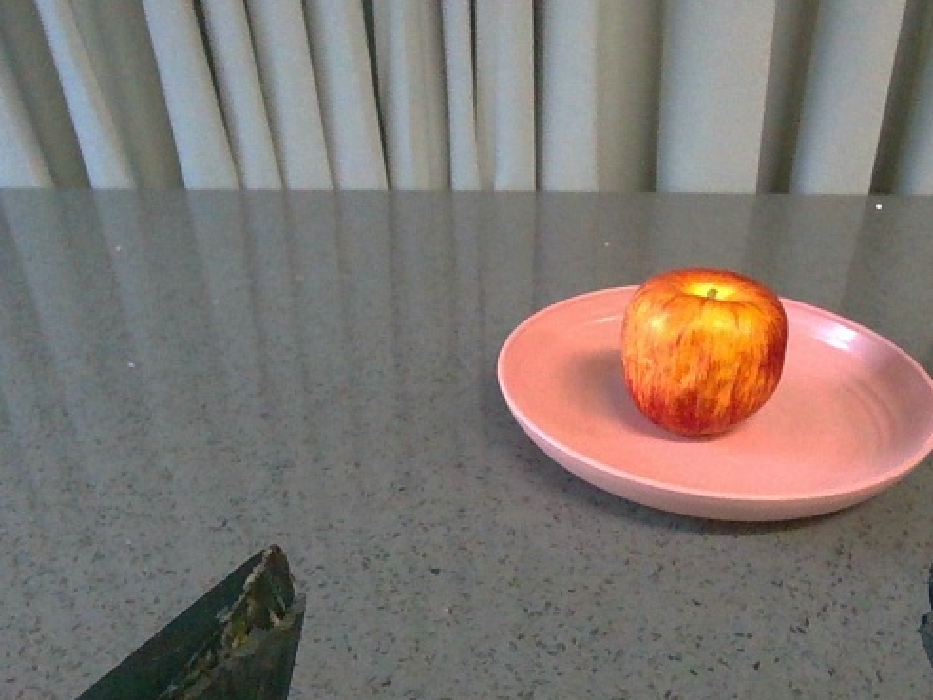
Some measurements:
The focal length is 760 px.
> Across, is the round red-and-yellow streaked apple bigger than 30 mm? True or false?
True
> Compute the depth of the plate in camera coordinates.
344 mm
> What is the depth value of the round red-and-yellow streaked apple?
294 mm
